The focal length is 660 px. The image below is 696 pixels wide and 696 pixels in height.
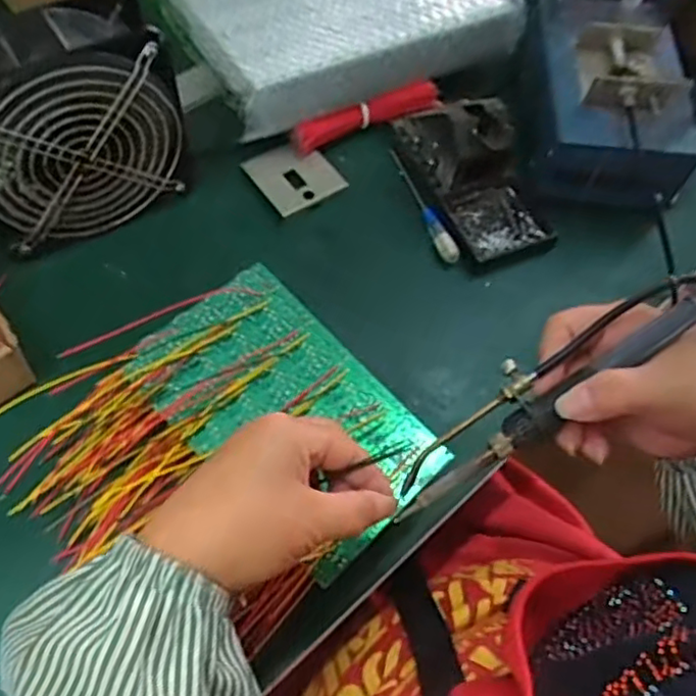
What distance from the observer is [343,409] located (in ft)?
1.297

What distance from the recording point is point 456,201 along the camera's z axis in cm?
54.3

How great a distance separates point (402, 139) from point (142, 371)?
31.4cm

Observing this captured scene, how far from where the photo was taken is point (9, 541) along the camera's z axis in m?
0.406

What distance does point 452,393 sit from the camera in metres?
0.463

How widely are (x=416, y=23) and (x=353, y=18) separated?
2.14 inches

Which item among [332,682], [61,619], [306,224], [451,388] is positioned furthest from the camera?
[306,224]

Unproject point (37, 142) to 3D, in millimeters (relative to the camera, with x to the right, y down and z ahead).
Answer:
(-197, -130, 421)

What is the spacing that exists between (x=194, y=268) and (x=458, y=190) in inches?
8.66

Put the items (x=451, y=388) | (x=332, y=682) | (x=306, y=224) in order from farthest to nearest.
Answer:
(x=306, y=224), (x=451, y=388), (x=332, y=682)

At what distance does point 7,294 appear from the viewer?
48.8cm

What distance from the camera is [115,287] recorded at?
49.7cm

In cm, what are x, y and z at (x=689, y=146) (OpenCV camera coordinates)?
(26.2, -15.5, 51.0)

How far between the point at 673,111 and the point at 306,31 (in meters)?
0.300

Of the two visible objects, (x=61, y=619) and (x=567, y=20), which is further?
(x=567, y=20)

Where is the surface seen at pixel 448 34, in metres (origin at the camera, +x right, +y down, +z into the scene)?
(0.087, -0.271, 0.573)

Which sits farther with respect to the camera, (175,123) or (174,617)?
(175,123)

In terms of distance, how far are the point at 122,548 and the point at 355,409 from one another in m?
0.170

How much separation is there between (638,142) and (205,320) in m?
0.345

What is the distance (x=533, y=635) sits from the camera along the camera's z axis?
12.92 inches

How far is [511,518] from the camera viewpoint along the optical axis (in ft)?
1.714

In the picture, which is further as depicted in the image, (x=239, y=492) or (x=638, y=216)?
(x=638, y=216)

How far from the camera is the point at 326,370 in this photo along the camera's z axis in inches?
15.96
